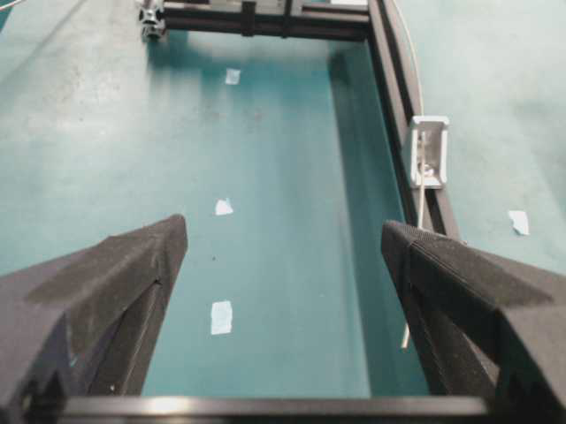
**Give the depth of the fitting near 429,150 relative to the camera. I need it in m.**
Approximately 0.309m.

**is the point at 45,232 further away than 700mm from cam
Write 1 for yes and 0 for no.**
0

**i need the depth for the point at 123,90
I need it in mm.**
About 390mm from the camera.

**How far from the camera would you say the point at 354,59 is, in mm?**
The camera is 433mm from the point at 354,59.

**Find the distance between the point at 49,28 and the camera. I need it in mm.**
I'd say 430mm.

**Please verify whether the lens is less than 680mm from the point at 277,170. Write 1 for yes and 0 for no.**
1

